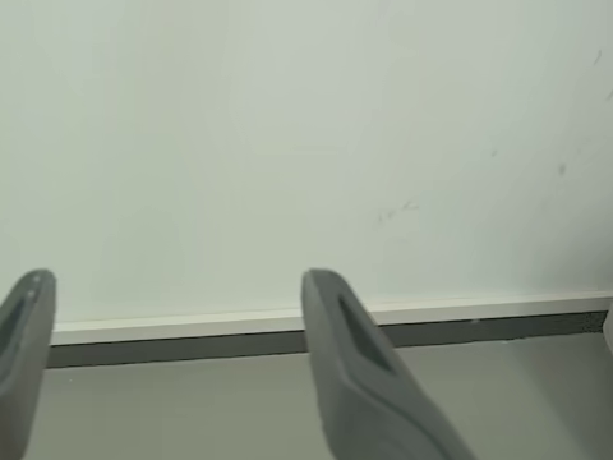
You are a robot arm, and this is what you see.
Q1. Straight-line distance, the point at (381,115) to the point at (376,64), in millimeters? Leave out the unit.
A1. 54

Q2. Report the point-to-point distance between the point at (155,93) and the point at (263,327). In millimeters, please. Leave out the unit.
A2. 317

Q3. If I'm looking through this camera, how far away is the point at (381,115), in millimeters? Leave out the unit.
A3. 681

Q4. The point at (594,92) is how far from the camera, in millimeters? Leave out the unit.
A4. 738

